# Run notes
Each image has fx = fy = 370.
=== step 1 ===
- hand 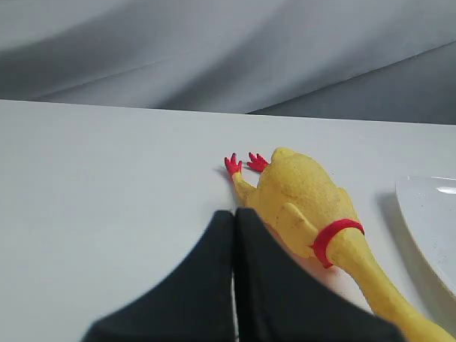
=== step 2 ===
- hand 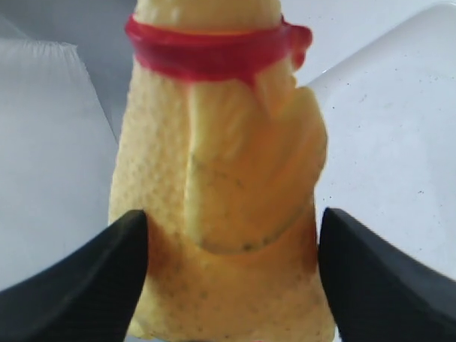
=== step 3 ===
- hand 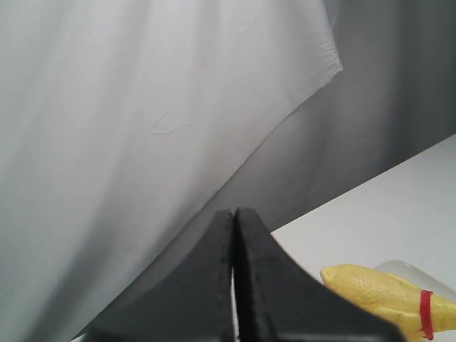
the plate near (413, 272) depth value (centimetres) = 53
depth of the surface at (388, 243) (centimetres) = 60
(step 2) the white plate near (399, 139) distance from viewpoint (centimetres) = 32
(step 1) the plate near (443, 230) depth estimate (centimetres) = 41
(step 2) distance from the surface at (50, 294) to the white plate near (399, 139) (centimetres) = 31
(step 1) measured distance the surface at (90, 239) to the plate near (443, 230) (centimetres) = 38
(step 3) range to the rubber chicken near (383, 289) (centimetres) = 41
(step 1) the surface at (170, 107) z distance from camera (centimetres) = 95
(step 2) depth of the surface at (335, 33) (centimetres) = 39
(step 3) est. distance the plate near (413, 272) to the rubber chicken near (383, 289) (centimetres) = 15
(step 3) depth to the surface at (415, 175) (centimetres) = 74
